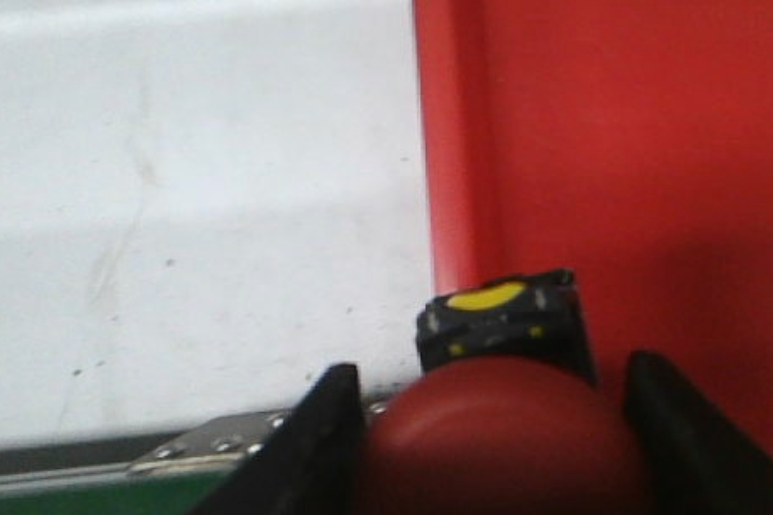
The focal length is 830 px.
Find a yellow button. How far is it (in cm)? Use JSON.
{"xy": [489, 297], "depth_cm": 11.3}
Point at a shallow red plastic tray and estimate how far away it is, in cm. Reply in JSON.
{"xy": [729, 82], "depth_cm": 29.8}
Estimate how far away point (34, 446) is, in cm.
29.0
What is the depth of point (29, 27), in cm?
30.8
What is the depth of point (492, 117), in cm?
29.7
